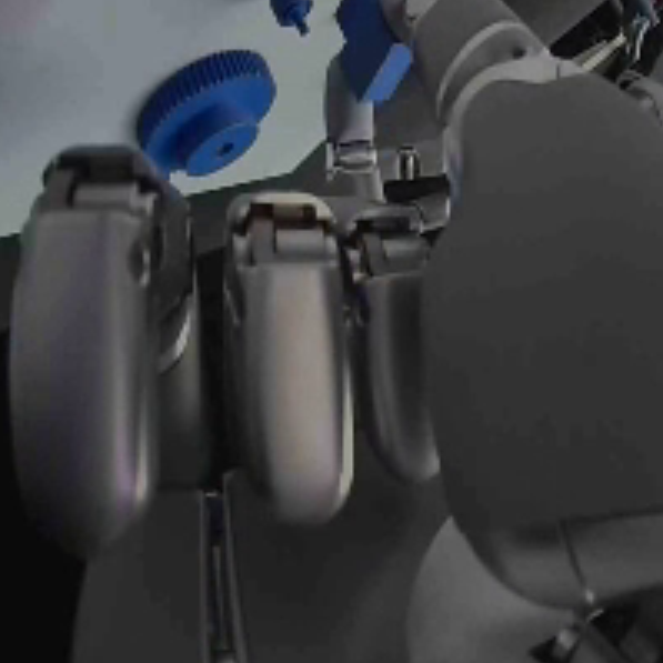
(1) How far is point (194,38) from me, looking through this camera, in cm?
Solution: 14.0
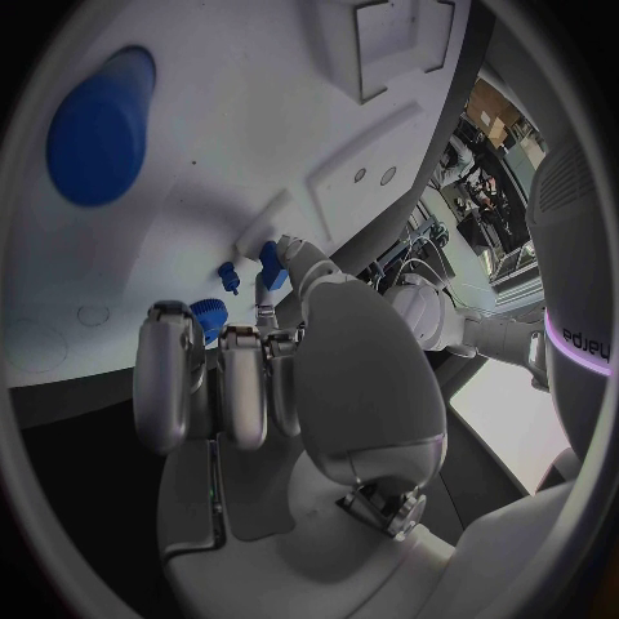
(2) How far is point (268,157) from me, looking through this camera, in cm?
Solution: 7.8
